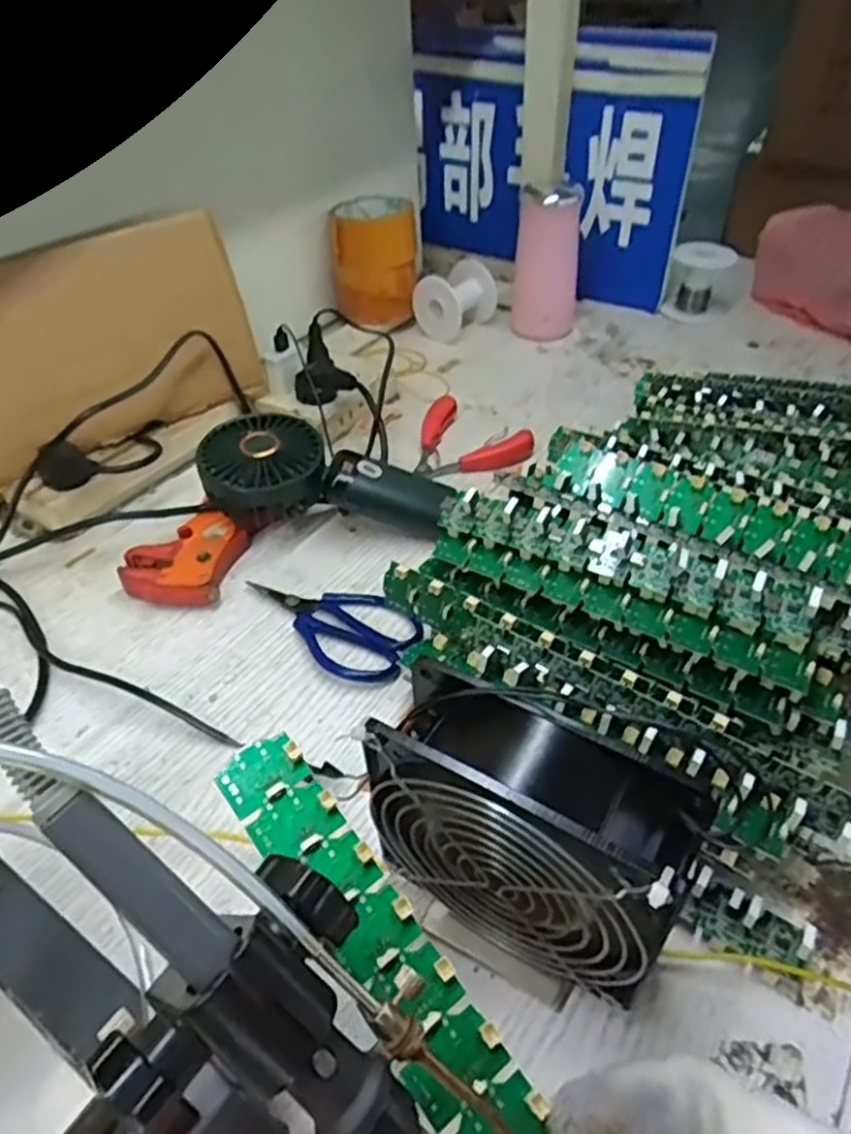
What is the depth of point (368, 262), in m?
0.726
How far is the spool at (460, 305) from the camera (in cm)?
76.8
